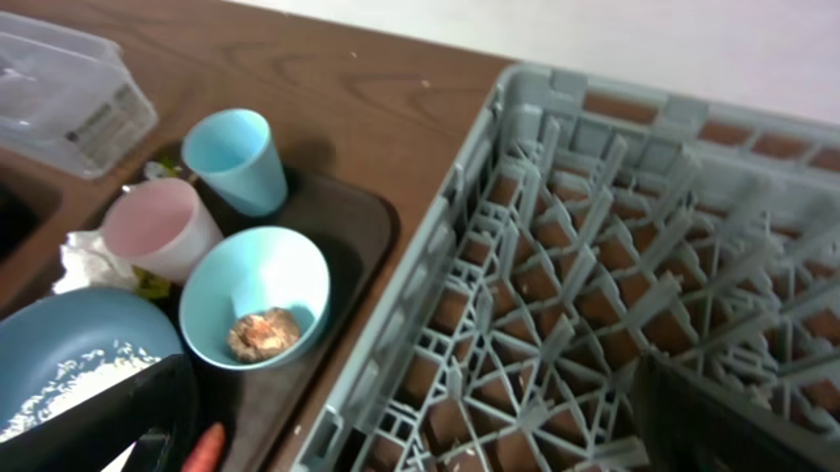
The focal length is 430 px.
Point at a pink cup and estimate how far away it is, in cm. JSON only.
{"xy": [162, 234], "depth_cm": 35.3}
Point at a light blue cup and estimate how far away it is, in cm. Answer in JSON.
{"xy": [229, 151], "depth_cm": 40.6}
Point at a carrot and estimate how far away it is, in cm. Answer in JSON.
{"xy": [211, 439], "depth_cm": 31.2}
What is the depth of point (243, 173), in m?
0.362
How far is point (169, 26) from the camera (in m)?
0.630
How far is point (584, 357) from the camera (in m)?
0.324
